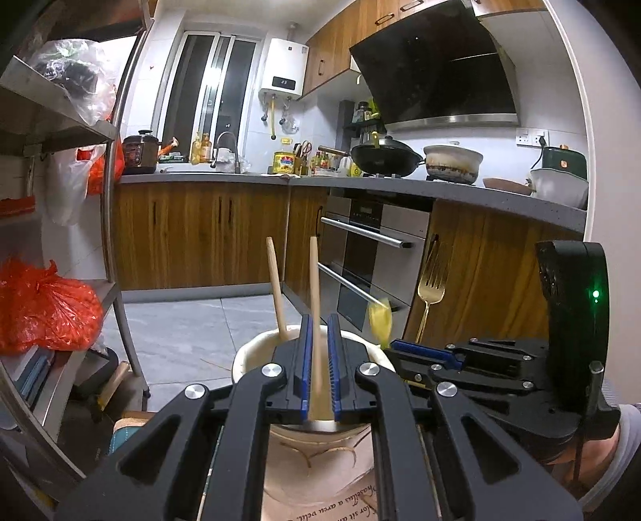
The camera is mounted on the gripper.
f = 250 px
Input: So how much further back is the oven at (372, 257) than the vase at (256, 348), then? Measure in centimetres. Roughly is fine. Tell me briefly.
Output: 73 centimetres, approximately.
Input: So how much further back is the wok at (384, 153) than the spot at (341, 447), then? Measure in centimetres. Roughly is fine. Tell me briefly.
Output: 93 centimetres, approximately.
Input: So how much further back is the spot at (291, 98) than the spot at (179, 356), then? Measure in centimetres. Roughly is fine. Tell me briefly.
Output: 84 centimetres, approximately.
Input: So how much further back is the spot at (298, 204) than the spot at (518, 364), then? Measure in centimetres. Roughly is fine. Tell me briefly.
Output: 130 centimetres, approximately.
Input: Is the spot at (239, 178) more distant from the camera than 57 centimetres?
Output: Yes.
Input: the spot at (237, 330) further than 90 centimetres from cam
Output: Yes.
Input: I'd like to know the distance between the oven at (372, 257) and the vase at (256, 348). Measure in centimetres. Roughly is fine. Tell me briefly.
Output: About 77 centimetres apart.
